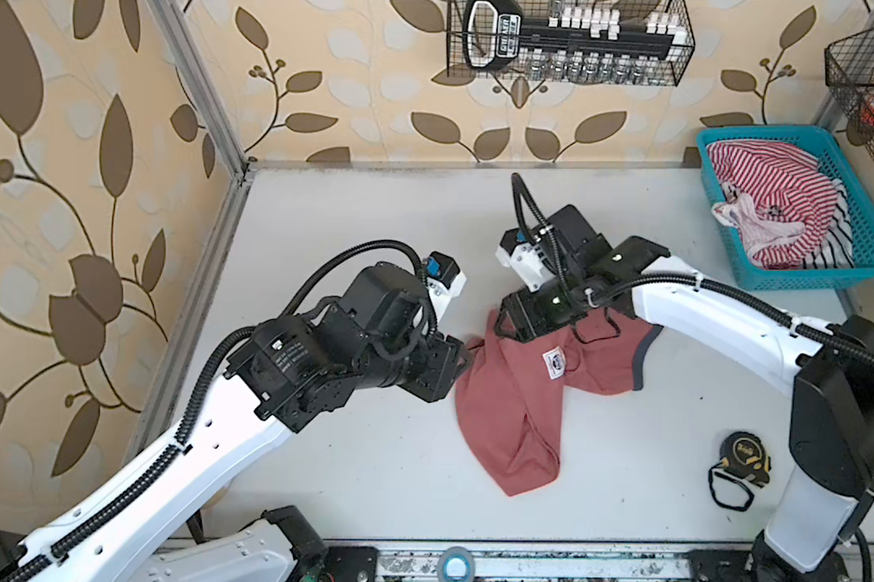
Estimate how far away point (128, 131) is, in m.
0.908
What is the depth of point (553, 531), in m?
0.796
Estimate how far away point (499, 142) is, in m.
1.218
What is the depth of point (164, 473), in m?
0.420
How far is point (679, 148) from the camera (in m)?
1.228
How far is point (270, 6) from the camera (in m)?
0.992
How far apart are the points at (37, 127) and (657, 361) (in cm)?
92.6
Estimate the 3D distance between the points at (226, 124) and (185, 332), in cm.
41.6
